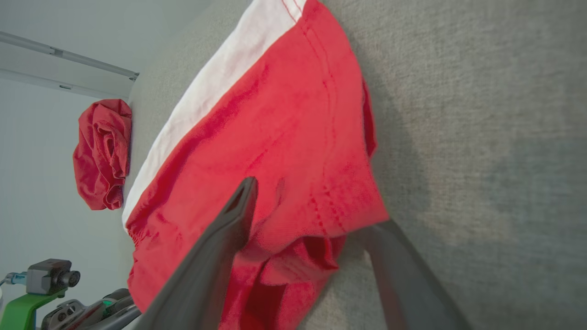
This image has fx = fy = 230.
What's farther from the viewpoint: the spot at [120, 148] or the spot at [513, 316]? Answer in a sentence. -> Of the spot at [120, 148] and the spot at [513, 316], the one farther from the camera is the spot at [120, 148].
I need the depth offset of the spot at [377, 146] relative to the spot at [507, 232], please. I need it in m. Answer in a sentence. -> The spot at [377, 146] sits deeper in the scene than the spot at [507, 232], by 0.032m.
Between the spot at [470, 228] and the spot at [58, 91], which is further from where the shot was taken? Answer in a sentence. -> When the spot at [58, 91] and the spot at [470, 228] are compared by camera distance, the farther is the spot at [58, 91].
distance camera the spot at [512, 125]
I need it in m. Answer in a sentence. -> Along the camera's viewing axis, the spot at [512, 125] is 0.079m out.
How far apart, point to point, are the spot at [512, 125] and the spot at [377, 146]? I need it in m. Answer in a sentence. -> A string stretched from the spot at [512, 125] to the spot at [377, 146] would measure 0.049m.
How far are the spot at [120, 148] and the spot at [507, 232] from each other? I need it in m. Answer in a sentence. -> The estimated distance from the spot at [507, 232] to the spot at [120, 148] is 0.477m.
